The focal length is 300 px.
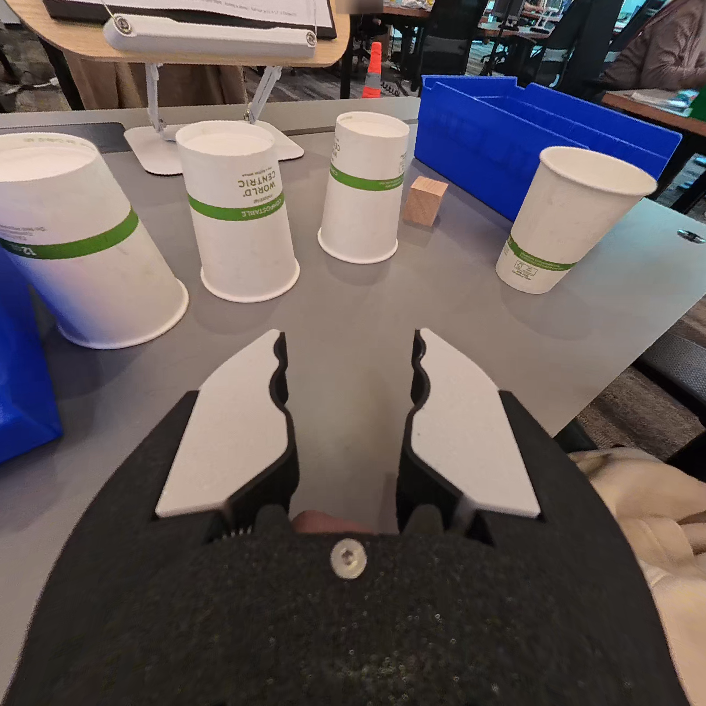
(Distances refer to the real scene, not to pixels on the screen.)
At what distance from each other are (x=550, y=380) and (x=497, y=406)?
0.20m

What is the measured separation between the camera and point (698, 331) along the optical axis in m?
1.47

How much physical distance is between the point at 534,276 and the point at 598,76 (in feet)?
8.25

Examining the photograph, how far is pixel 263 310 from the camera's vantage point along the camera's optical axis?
0.832 feet

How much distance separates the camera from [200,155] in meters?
0.18

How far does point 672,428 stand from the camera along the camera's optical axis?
3.624 ft

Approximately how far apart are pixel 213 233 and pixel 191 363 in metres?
0.10

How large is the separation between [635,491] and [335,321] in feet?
1.00

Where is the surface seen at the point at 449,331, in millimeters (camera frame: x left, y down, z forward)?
(-86, -19, 262)

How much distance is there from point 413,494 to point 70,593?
6.7 cm

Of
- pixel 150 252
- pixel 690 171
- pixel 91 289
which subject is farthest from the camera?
pixel 690 171

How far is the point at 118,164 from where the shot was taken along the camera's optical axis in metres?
0.38

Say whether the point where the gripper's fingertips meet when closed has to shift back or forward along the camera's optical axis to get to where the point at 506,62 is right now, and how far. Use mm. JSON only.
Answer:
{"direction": "forward", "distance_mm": 2831}

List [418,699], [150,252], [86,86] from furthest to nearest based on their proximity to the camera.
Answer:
1. [86,86]
2. [150,252]
3. [418,699]

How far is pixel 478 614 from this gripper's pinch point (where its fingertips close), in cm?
11.3

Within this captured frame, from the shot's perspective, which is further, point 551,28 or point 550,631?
point 551,28

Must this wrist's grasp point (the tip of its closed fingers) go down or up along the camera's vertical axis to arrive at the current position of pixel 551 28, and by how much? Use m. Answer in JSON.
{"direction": "up", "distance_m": 3.653}

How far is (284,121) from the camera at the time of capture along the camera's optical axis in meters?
0.55

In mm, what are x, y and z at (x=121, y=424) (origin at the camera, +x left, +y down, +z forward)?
(142, 44, 182)

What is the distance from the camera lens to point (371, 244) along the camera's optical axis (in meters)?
0.30

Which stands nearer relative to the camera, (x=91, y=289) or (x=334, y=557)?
(x=334, y=557)

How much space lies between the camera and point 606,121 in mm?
428

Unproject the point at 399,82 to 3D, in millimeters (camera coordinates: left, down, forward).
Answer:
(-547, -3175, 3482)

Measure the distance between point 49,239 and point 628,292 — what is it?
0.50m

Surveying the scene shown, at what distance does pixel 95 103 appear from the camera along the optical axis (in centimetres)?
101.3

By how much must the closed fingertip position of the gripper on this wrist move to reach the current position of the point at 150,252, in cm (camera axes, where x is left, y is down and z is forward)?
(13.9, -6.0, 6.2)

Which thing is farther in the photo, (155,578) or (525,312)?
(525,312)
